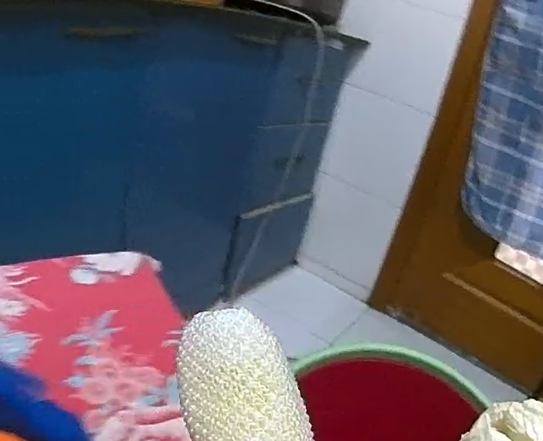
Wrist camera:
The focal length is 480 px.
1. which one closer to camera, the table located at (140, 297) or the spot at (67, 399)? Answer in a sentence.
Of the table located at (140, 297) and the spot at (67, 399), the lower depth value goes to the spot at (67, 399).
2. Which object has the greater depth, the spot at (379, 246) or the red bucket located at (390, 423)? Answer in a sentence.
Between the spot at (379, 246) and the red bucket located at (390, 423), the one lying at greater depth is the spot at (379, 246).
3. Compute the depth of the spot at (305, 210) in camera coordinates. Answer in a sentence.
The photo places the spot at (305, 210) at a depth of 1537mm.
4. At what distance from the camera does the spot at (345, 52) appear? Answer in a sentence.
Looking through the camera, the spot at (345, 52) is about 1336mm away.
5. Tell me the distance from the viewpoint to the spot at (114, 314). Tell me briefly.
The spot at (114, 314) appears at a camera distance of 365mm.
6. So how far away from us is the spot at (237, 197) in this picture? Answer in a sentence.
In this image, the depth of the spot at (237, 197) is roughly 1192mm.
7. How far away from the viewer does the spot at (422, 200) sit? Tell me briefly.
The camera is separated from the spot at (422, 200) by 1364mm.
